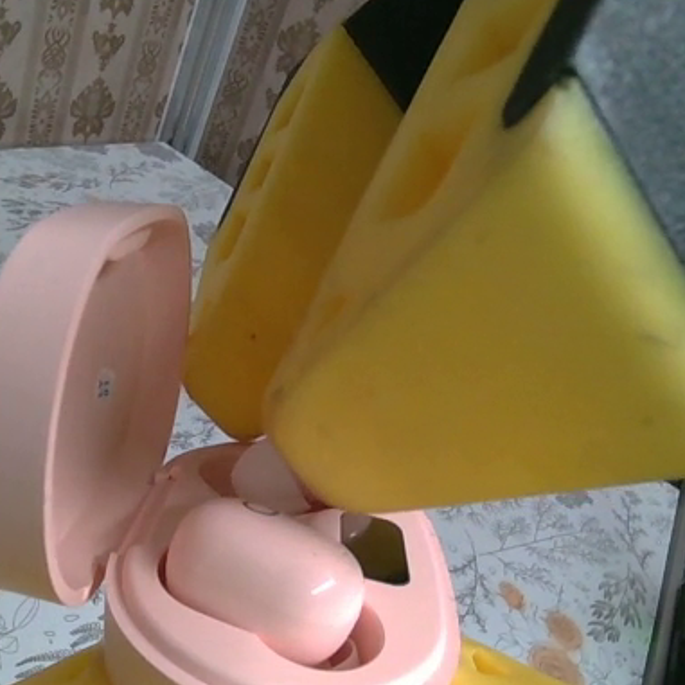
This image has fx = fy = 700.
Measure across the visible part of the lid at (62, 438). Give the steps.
Actual size ≈ 4.0 cm
Edges: (31, 594), (109, 205)
Size in pixels = √((109 − 31)² + (594 − 205)²) = 397 px
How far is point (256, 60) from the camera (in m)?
0.84
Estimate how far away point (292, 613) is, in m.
0.07
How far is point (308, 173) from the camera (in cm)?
10.5
